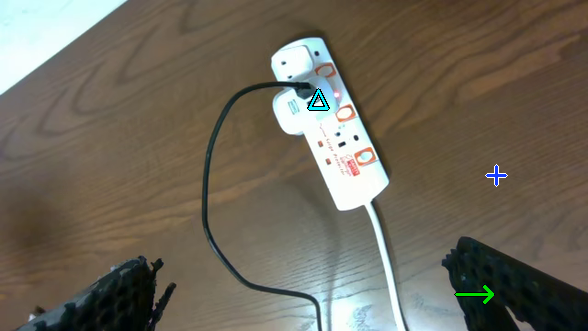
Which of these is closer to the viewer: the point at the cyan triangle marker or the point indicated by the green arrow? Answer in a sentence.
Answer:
Comparing how far the point at the cyan triangle marker and the point indicated by the green arrow are from the camera, the nearer is the point indicated by the green arrow.
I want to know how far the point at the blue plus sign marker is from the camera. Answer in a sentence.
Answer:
Looking through the camera, the point at the blue plus sign marker is about 32.1 cm away.
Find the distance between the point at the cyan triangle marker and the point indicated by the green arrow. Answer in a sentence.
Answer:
The segment joining the point at the cyan triangle marker and the point indicated by the green arrow has a length of 26.7 cm.
